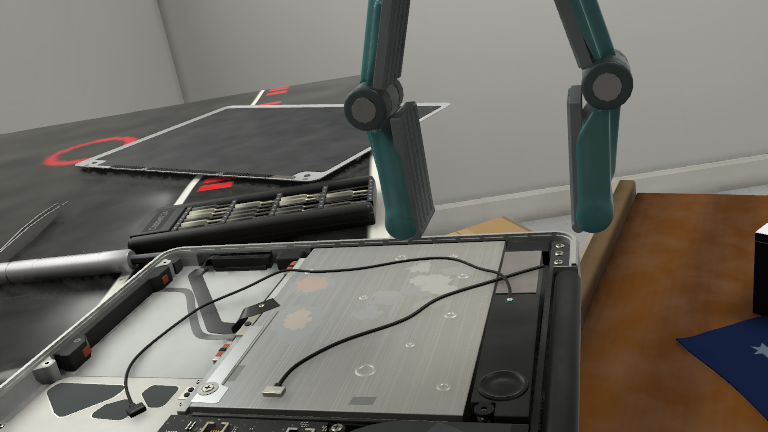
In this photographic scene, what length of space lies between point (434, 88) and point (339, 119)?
4.815ft

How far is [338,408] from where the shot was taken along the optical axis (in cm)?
24.3

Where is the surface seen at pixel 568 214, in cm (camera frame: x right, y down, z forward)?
(59.2, -0.5, 228.3)

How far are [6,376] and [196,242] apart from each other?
0.456 feet

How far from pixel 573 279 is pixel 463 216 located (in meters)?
1.988

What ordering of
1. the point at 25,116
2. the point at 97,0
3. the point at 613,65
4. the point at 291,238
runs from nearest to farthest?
the point at 613,65 < the point at 291,238 < the point at 25,116 < the point at 97,0

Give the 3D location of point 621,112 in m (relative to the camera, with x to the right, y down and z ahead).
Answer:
(0.727, -0.317, 2.178)

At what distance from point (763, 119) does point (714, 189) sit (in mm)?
253

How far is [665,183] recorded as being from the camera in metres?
2.248

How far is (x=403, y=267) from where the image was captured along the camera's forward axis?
33.7cm

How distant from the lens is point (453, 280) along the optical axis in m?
0.316

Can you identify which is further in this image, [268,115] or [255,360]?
[268,115]

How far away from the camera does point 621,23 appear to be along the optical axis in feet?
6.829

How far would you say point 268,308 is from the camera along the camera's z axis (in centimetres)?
31.9

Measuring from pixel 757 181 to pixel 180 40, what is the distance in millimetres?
1831

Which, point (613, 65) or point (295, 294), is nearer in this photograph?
point (613, 65)

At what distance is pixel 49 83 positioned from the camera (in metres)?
1.341

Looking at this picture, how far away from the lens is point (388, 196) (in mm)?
245

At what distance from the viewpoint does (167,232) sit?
455 mm

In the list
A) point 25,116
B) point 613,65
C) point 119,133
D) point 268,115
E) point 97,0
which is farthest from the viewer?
point 97,0

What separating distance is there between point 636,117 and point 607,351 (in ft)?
5.472

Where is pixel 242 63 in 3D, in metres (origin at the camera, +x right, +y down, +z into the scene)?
(-0.420, -0.453, 2.112)

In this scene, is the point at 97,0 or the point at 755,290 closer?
the point at 755,290
